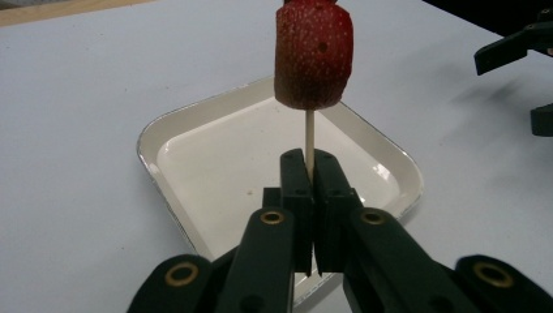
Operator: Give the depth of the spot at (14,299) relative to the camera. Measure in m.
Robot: About 0.136 m.
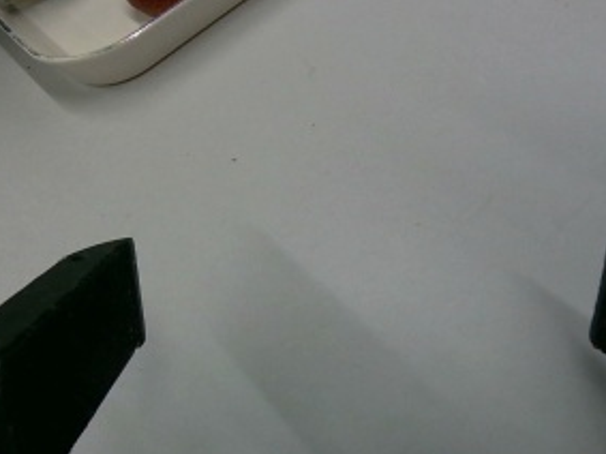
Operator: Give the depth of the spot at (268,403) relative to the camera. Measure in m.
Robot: About 0.107 m.
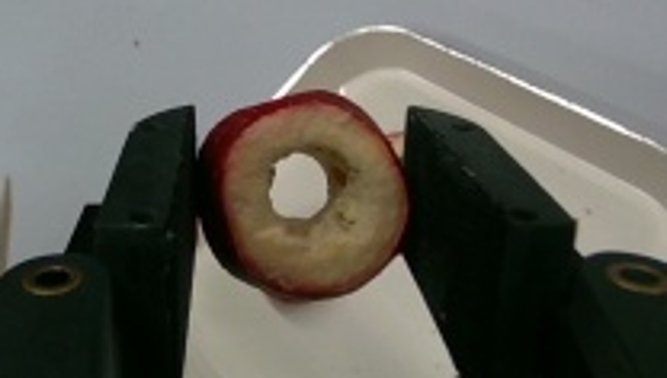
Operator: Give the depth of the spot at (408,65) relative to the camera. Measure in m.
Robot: About 0.267 m.
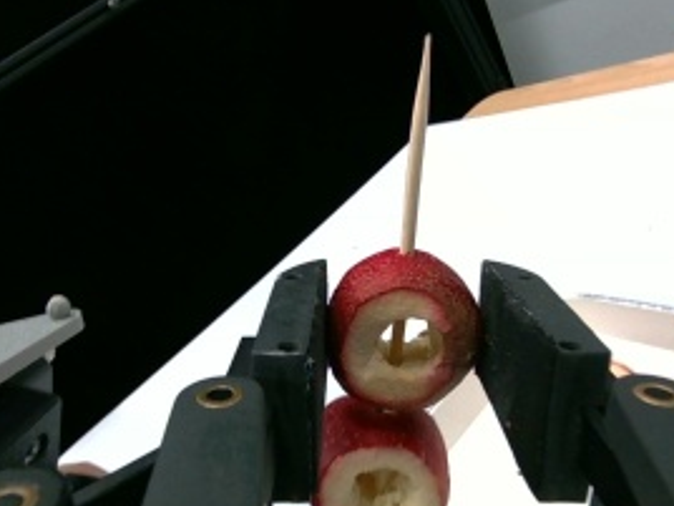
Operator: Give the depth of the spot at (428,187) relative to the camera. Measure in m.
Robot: About 0.492 m.
